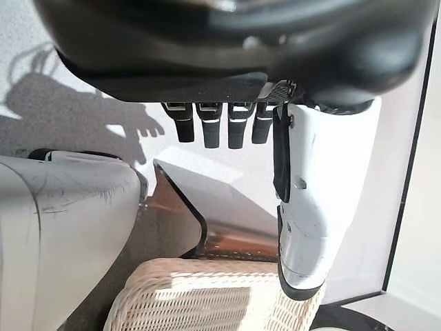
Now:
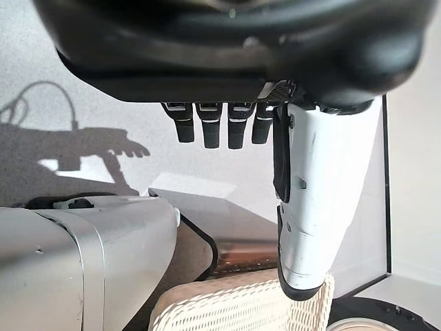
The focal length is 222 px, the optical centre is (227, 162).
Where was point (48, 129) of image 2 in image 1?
[62, 80]
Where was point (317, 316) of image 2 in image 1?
[299, 319]
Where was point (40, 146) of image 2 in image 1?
[52, 96]
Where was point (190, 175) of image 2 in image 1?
[198, 154]
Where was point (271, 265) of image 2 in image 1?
[262, 258]
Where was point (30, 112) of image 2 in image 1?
[47, 59]
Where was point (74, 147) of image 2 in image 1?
[85, 104]
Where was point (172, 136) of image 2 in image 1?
hidden
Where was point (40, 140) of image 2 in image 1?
[52, 90]
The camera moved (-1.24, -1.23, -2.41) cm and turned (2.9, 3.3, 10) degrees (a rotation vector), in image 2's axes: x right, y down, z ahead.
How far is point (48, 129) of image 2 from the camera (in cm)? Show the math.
Match in image 1: (62, 80)
Lens distortion: small
Corrected for the turn = (62, 80) rotated by (-2.9, -3.3, -10) degrees = (32, 121)
Shift in x = 32 − 48 = -16 px
Pixels from centre = 32 − 227 = -195 px
Depth = (focal length × move right − pixels from centre × move ahead) / shift = (222 × (-1.24) − (-195) × (-2.41)) / (-16) = (-275.28 − 469.95) / (-16) = -745.23 / (-16) = 46.6 cm
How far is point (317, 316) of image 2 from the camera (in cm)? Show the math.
Match in image 1: (299, 319)
Lens distortion: small
Corrected for the turn = (299, 319) rotated by (-2.9, -3.3, -10) degrees = (315, 319)
Shift in y = 319 − 316 = 3 px, too small to triangulate
Depth by eye ≈ 37.9 cm
